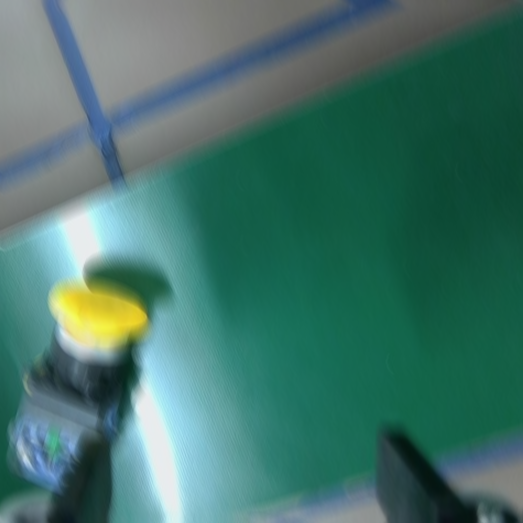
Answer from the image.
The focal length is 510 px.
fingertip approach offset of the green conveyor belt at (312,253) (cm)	5
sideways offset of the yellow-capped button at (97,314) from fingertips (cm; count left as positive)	5
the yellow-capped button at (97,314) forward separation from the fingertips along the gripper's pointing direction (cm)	5
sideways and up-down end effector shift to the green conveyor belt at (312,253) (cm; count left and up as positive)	[-3, 6]
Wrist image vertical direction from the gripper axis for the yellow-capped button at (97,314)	up
